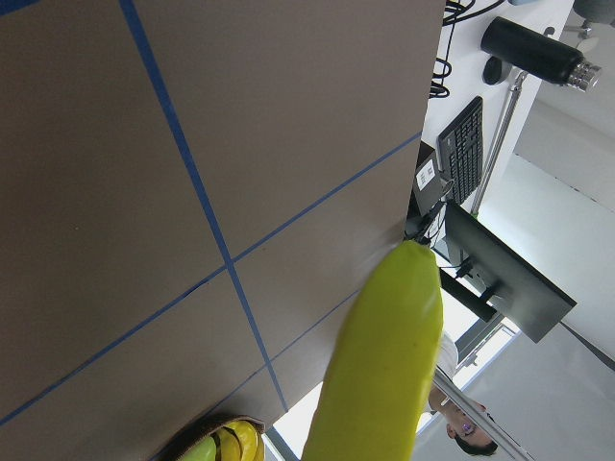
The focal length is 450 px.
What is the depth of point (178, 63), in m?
0.39
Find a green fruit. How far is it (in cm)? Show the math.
Position in the image: (377, 384)
Opposite edges: (335, 344), (433, 373)
Size in the image = √((433 - 335)² + (373 - 344)²) = 102 px
Actual size ≈ 3.2 cm
Distance from the camera = focal length · actual size / size in the image = 450 · 3.2 / 102 = 14.1 cm
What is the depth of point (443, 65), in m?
0.80
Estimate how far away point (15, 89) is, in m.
0.32
